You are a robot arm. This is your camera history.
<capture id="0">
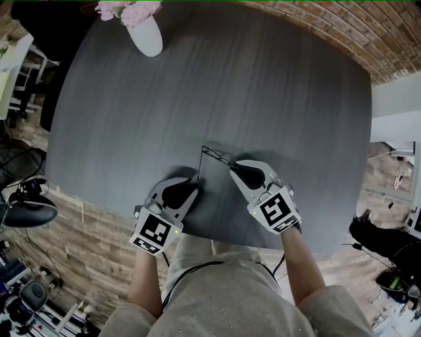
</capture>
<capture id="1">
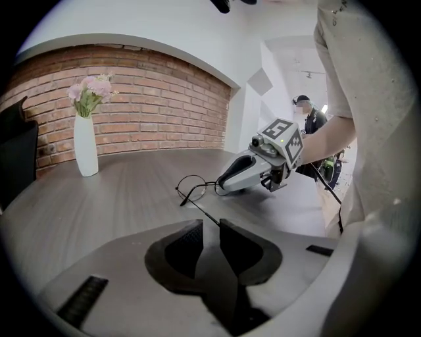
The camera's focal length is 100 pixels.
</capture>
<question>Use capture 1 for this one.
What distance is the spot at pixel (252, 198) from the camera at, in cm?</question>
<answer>~21.6 cm</answer>
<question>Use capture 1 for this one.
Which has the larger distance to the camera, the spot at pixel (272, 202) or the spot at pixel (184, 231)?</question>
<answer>the spot at pixel (272, 202)</answer>
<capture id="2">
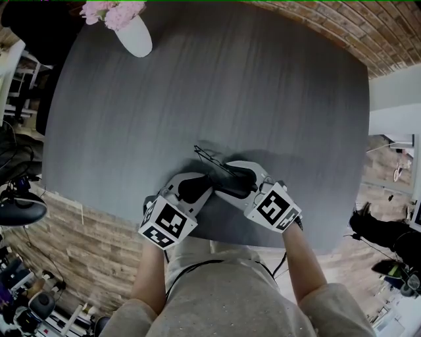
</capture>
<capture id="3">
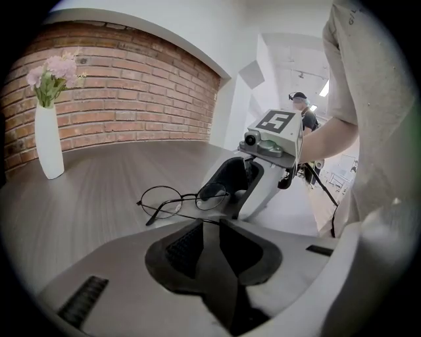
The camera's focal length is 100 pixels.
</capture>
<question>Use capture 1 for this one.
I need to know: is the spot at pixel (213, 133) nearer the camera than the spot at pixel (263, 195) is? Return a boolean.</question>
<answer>false</answer>
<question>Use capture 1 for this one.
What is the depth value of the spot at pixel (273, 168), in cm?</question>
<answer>~16.5 cm</answer>
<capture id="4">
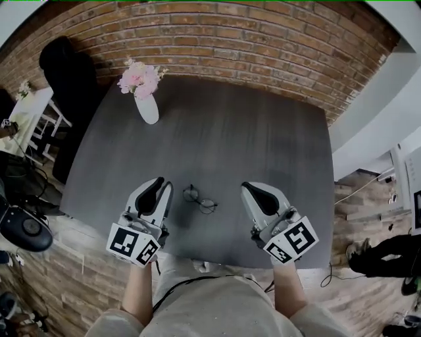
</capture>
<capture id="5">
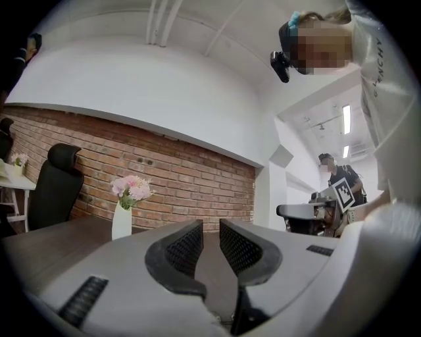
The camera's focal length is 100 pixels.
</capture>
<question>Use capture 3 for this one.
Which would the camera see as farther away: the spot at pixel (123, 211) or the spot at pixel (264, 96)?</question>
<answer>the spot at pixel (264, 96)</answer>
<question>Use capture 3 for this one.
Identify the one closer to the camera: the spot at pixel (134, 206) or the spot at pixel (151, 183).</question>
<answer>the spot at pixel (134, 206)</answer>
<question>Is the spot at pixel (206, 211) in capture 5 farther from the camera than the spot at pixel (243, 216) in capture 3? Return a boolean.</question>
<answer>true</answer>
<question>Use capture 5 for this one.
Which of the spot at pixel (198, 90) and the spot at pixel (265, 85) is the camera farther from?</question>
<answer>the spot at pixel (265, 85)</answer>
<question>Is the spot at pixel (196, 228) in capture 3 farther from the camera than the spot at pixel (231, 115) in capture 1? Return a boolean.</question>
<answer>false</answer>
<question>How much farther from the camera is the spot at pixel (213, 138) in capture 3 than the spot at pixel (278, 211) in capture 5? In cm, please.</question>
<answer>89.5 cm</answer>
